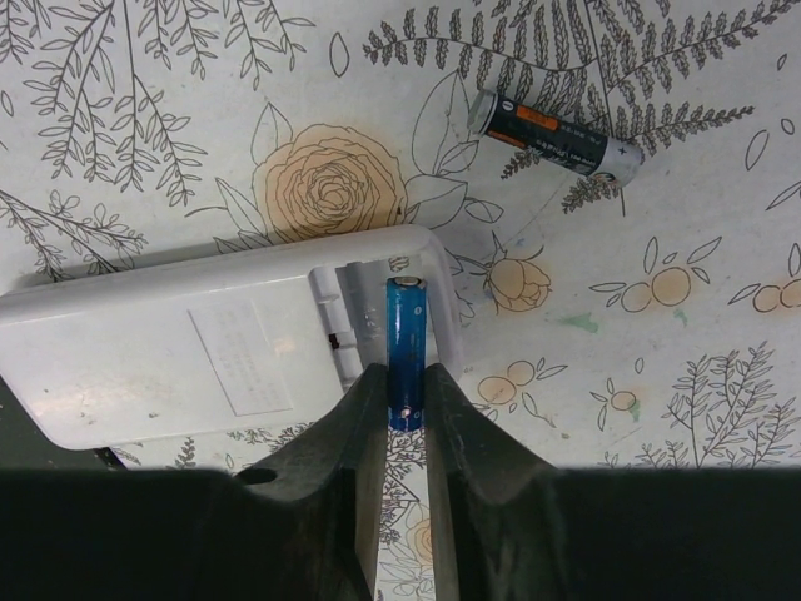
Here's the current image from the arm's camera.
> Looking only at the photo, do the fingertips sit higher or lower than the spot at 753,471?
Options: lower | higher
higher
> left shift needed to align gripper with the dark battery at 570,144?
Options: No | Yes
No
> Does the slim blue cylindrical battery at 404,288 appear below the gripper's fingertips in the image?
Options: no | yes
no
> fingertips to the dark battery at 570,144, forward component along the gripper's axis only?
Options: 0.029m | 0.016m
0.029m
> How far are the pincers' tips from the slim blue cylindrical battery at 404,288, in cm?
2.8cm
